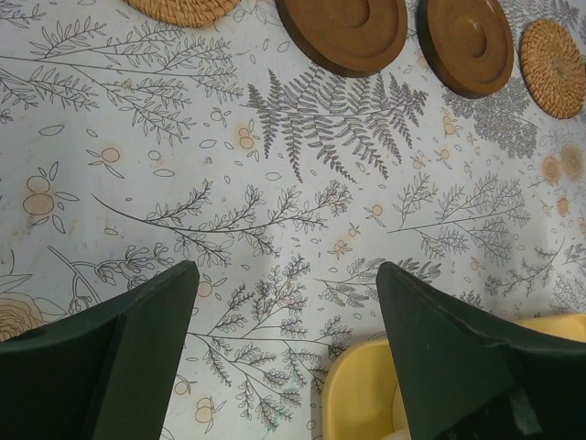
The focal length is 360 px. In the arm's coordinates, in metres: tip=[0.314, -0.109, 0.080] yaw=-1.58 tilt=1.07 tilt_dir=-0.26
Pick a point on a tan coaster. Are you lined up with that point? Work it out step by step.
Tan coaster: pixel (554, 73)
Where the gripper would land, going straight down: (238, 271)
Offset right in the picture ≈ 0.328 m
Offset up in the picture ≈ 0.206 m
Picture right, in the arm's axes = (cos(yaw), sin(yaw)) = (cos(-1.58), sin(-1.58)) = (-0.009, -1.000)
Picture up, in the arm's axes = (-sin(yaw), cos(yaw)) = (1.000, -0.009)
Move = offset right * picture right + offset up * picture up = 0.328 * (-0.009, -1.000) + 0.206 * (1.000, -0.009) = (0.203, -0.330) m
New position = tip + move = (0.314, -0.109) + (0.203, -0.330) = (0.517, -0.439) m
Distance to move = sqrt(0.203^2 + (-0.330)^2) = 0.387 m
Lined up (within 0.02 m)? 0.387 >= 0.02, so no
